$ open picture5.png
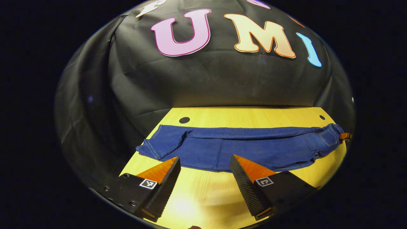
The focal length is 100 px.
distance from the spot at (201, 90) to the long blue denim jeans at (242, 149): 36.0 cm
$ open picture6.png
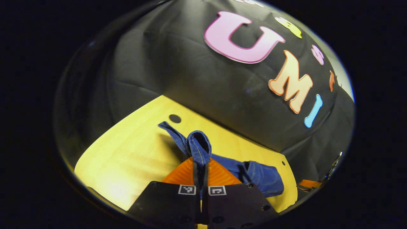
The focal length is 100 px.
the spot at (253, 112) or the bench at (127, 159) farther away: the spot at (253, 112)
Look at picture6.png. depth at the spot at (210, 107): 47.7 cm
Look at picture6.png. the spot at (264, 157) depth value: 47.0 cm
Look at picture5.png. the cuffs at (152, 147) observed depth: 34.7 cm
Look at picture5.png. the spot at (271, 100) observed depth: 44.0 cm
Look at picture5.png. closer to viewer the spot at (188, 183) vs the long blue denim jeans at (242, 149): the spot at (188, 183)
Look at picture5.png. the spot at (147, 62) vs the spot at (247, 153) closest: the spot at (247, 153)
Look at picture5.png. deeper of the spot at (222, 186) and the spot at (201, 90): the spot at (201, 90)
